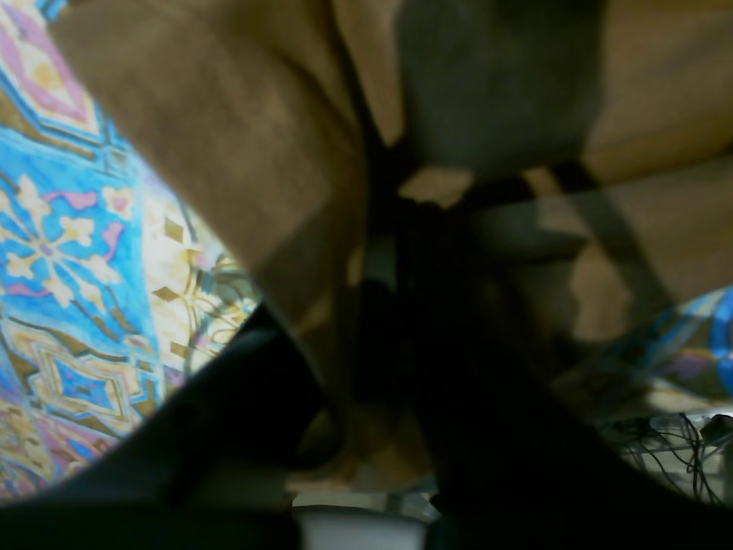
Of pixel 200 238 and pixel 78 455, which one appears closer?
pixel 200 238

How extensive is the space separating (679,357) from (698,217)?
6.1 centimetres

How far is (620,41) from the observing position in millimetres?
82

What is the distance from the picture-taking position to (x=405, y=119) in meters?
0.097

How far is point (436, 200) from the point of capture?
0.107 metres

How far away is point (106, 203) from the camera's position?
152 mm

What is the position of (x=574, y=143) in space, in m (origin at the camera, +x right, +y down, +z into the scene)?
(0.046, -0.029, 0.093)

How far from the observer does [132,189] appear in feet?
0.479

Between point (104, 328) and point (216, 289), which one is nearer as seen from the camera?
point (216, 289)

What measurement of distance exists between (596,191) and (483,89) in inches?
1.38

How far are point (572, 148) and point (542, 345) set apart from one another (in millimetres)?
55

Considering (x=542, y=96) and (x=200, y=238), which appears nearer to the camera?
(x=542, y=96)

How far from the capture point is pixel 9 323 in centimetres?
20.9

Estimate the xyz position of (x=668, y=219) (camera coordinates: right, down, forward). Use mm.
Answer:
(70, -13, 97)

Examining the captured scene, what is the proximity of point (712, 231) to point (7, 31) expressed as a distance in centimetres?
19.5

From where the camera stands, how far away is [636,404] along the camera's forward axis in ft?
0.434

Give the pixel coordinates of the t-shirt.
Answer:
[240, 132]

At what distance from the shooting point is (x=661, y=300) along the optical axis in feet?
0.354
